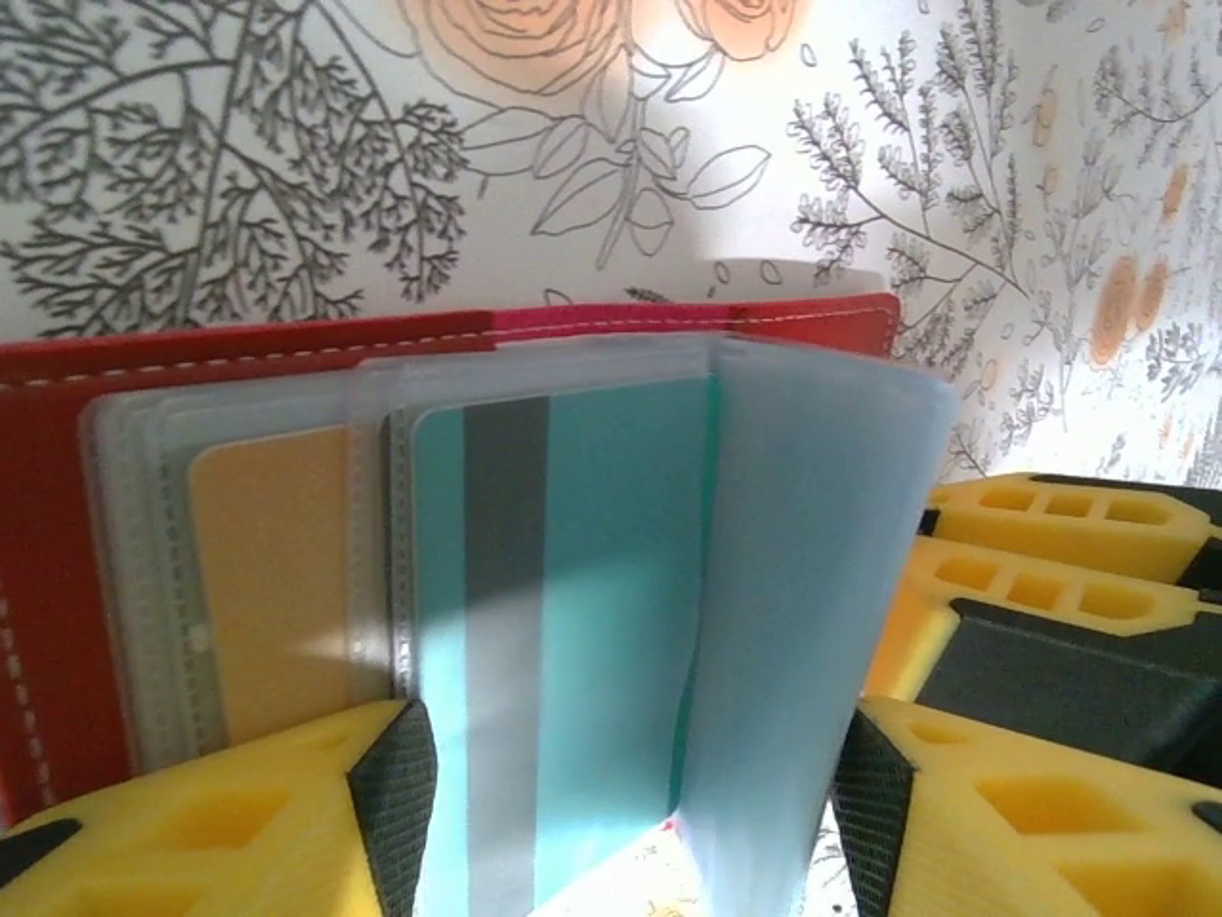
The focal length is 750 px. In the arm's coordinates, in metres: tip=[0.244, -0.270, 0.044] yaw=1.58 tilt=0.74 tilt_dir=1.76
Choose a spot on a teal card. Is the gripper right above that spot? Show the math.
Teal card: at (592, 574)
Where the gripper would land: (552, 675)
Offset right in the image ≈ 0.007 m
Offset up in the image ≈ 0.014 m
Image right, in the arm's axes = (cos(yaw), sin(yaw)) = (cos(1.58), sin(1.58)) = (-0.009, 1.000)
Image up, in the arm's axes = (-sin(yaw), cos(yaw)) = (-1.000, -0.009)
Move = offset right × image right + offset up × image up = 0.007 × (-0.009, 1.000) + 0.014 × (-1.000, -0.009) = (-0.014, 0.007) m
Target = tip + move = (0.244, -0.270) + (-0.014, 0.007) = (0.230, -0.263) m
Distance to move = √((-0.014)² + 0.007²) = 0.016 m
Lined up (within 0.02 m)? 0.016 < 0.02, so yes
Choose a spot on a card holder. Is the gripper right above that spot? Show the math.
Card holder: at (230, 354)
Where the gripper would land: (552, 675)
Offset right in the image ≈ -0.032 m
Offset up in the image ≈ 0.049 m
Image right, in the arm's axes = (cos(yaw), sin(yaw)) = (cos(1.58), sin(1.58)) = (-0.009, 1.000)
Image up, in the arm's axes = (-sin(yaw), cos(yaw)) = (-1.000, -0.009)
Move = offset right × image right + offset up × image up = -0.032 × (-0.009, 1.000) + 0.049 × (-1.000, -0.009) = (-0.049, -0.032) m
Target = tip + move = (0.244, -0.270) + (-0.049, -0.032) = (0.195, -0.302) m
Distance to move = √((-0.049)² + (-0.032)²) = 0.059 m
Lined up (within 0.02 m)? 0.059 ≥ 0.02, so no
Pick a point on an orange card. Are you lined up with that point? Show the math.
Orange card: at (268, 574)
Where the gripper would land: (552, 675)
Offset right in the image ≈ -0.034 m
Offset up in the image ≈ 0.026 m
Image right, in the arm's axes = (cos(yaw), sin(yaw)) = (cos(1.58), sin(1.58)) = (-0.009, 1.000)
Image up, in the arm's axes = (-sin(yaw), cos(yaw)) = (-1.000, -0.009)
Move = offset right × image right + offset up × image up = -0.034 × (-0.009, 1.000) + 0.026 × (-1.000, -0.009) = (-0.026, -0.034) m
Target = tip + move = (0.244, -0.270) + (-0.026, -0.034) = (0.218, -0.304) m
Distance to move = √((-0.026)² + (-0.034)²) = 0.043 m
Lined up (within 0.02 m)? 0.043 ≥ 0.02, so no
